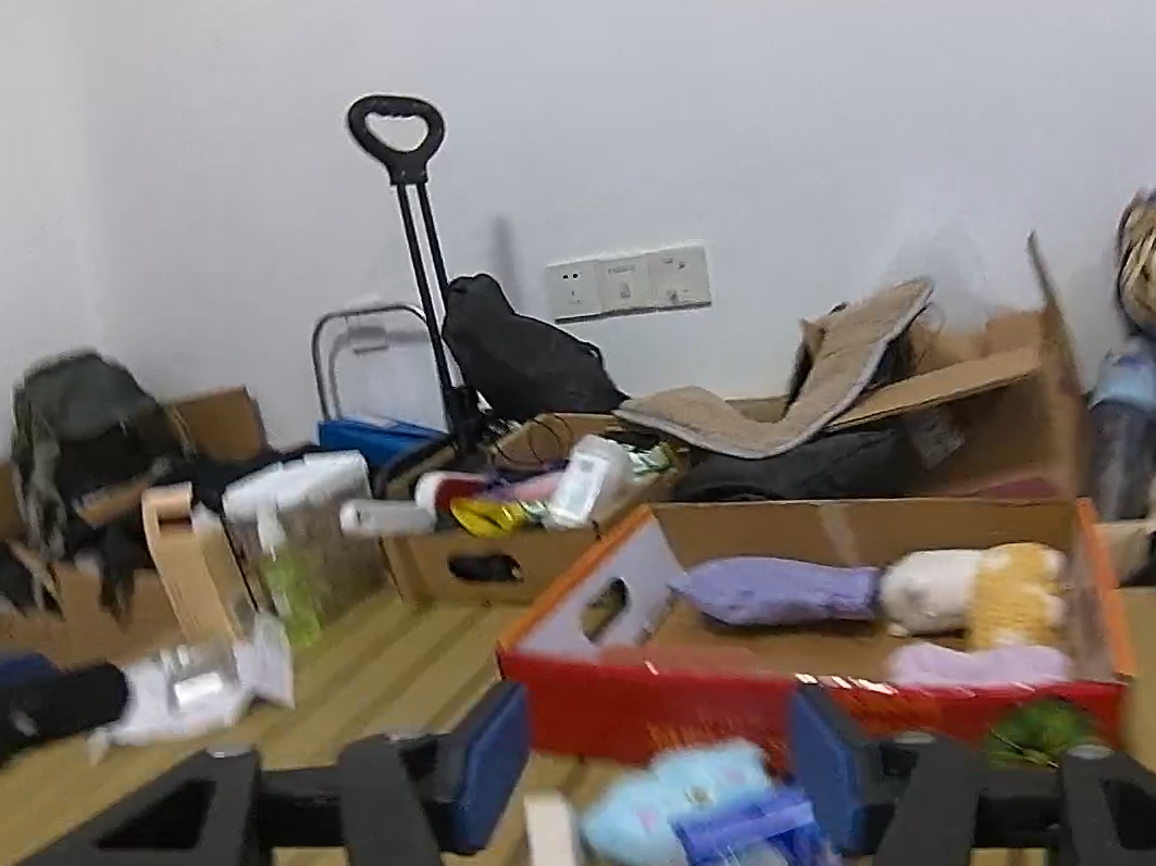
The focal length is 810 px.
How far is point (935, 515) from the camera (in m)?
0.535
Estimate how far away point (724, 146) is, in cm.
103.5
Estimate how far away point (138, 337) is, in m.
1.528
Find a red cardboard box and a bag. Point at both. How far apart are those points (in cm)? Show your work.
Red cardboard box: pixel (625, 674), depth ≈ 40.0 cm
Bag: pixel (523, 365), depth ≈ 100.1 cm
Gap across the image ≈ 30.8 cm
Depth gap = 100.1 − 40.0 = 60.1 cm
Straight-line distance = √(gap across the image² + depth gap²) = √(30.8² + 60.1²) = 67.5 cm
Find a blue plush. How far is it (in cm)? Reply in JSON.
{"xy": [632, 820], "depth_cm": 34.1}
